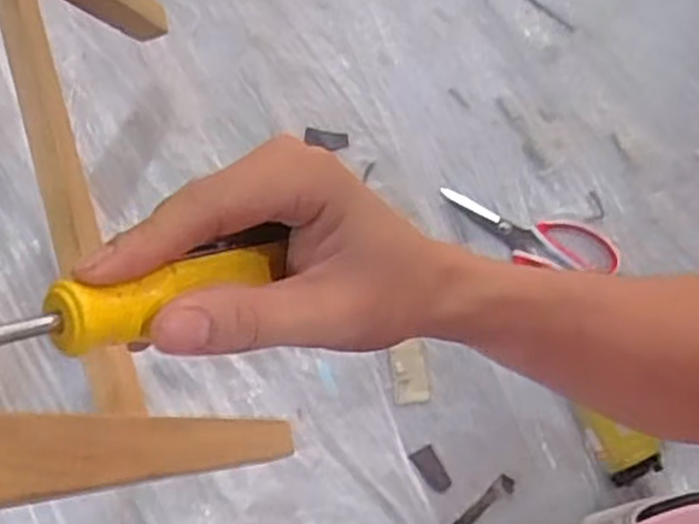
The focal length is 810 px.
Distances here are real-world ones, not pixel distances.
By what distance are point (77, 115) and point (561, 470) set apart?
0.61 meters

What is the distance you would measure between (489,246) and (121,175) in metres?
0.39

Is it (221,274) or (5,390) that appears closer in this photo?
(221,274)

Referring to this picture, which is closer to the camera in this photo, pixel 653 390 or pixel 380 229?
pixel 380 229

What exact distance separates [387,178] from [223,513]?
36.7 centimetres

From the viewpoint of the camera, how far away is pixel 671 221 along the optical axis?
845 millimetres

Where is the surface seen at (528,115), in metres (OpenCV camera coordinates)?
(0.192, -0.158, 0.871)

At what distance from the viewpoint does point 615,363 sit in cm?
37.5

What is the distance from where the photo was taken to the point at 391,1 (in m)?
0.91

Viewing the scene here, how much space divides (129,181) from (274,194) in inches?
24.13

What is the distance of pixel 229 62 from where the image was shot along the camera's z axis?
0.88 metres

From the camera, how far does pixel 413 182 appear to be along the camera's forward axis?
0.85m

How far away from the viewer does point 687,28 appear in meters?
0.90

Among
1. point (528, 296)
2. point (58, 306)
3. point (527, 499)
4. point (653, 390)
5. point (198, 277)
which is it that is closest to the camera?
point (58, 306)

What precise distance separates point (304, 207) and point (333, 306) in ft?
0.12

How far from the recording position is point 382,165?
84.9 centimetres

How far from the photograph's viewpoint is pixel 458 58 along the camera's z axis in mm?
881

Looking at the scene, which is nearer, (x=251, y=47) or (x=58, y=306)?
(x=58, y=306)

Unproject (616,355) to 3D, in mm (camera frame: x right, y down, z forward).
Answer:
(120, 42, 373)

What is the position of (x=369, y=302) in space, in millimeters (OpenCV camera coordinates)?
(7, 14, 284)

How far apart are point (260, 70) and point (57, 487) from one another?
58.8 cm

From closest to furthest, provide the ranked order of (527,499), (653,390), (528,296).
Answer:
(528,296) → (653,390) → (527,499)

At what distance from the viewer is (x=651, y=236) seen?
0.84 metres
